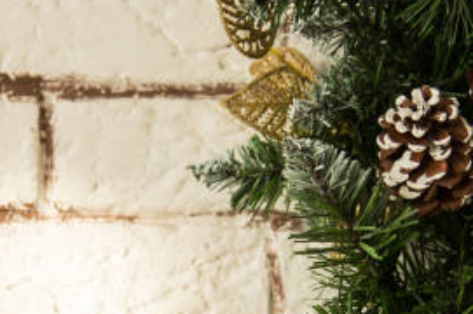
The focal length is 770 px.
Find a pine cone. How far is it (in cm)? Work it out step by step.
Position in the image: (431, 152)
Edge pixels: (404, 96), (458, 208)
Span in the image = sqrt((458 - 404)**2 + (208 - 96)**2) = 124 px
Real span ~ 6.1 cm
Depth = focal length * real span / span in the image = 770 * 6.1 / 124 = 37.9 cm
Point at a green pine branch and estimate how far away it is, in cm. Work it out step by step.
Position in the image: (248, 175)
Edge pixels: (198, 178), (281, 171)
Span in the image = sqrt((281 - 198)**2 + (178 - 171)**2) = 83 px
Real span ~ 4.6 cm
Depth = focal length * real span / span in the image = 770 * 4.6 / 83 = 42.7 cm
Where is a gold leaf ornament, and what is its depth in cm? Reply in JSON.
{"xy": [239, 16], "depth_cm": 42.3}
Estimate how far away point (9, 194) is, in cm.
57.3
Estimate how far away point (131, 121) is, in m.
0.57
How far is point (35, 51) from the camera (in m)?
0.57
